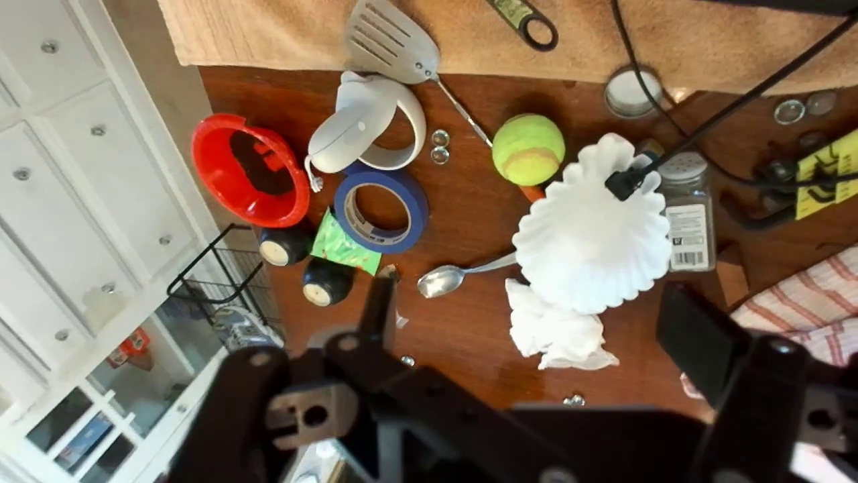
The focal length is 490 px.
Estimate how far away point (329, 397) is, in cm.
11.3
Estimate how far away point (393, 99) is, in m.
0.454
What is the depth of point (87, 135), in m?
1.423
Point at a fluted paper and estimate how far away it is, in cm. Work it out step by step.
Location: (593, 231)
Edge pixels: (543, 299), (657, 174)
Size in pixels = √((657 − 543)² + (299 − 174)²) = 169 px
Real size ≈ 16.2 cm
Depth = focal length × real size ÷ size in pixels = 490 × 16.2 ÷ 169 = 47.0 cm
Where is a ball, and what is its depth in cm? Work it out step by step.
Location: (529, 148)
Edge pixels: (502, 176), (554, 123)
Size in pixels = √((554 − 502)² + (176 − 123)²) = 74 px
Real size ≈ 6.3 cm
Depth = focal length × real size ÷ size in pixels = 490 × 6.3 ÷ 74 = 41.7 cm
